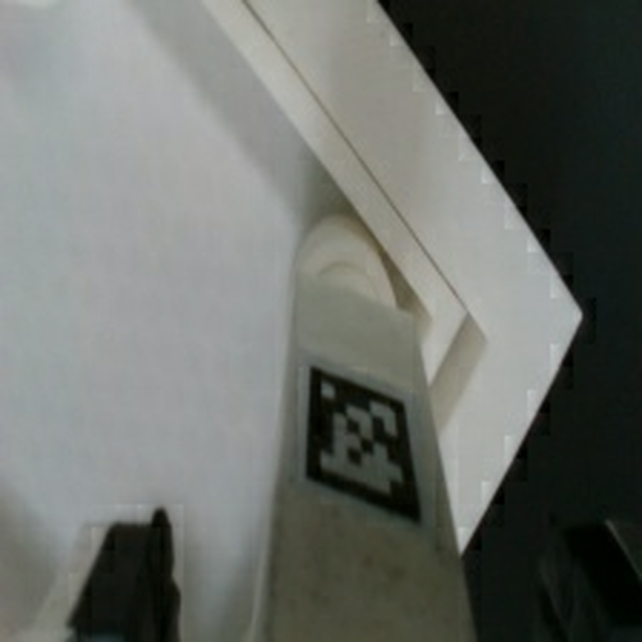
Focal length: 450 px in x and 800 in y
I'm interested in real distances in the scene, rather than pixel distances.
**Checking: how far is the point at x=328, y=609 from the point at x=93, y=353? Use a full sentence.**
A straight line from the point at x=328, y=609 to the point at x=93, y=353 would be 12.2 cm long.

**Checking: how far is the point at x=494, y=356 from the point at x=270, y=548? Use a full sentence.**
A straight line from the point at x=494, y=356 to the point at x=270, y=548 would be 8.7 cm long.

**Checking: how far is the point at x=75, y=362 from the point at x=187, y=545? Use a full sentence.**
A straight line from the point at x=75, y=362 to the point at x=187, y=545 would be 5.3 cm long.

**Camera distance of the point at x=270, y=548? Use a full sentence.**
The depth of the point at x=270, y=548 is 6.6 cm.

